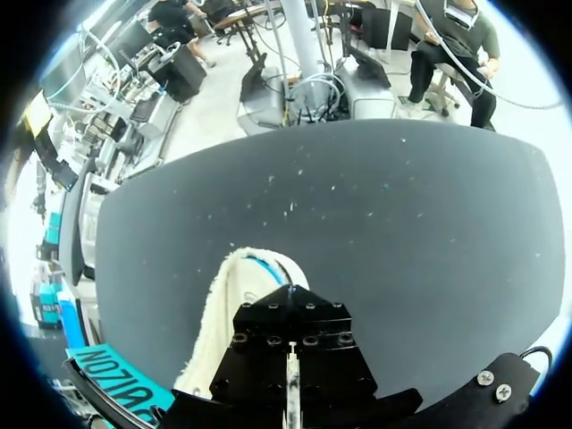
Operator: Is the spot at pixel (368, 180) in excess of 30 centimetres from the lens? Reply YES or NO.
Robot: NO
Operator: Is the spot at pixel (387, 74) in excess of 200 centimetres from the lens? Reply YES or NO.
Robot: NO
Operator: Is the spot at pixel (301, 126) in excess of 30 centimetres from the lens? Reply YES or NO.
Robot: NO
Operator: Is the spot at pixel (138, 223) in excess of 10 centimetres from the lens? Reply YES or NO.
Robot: YES
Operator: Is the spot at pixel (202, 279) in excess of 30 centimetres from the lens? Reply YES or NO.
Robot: NO
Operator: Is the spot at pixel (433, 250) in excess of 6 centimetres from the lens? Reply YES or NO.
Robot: YES
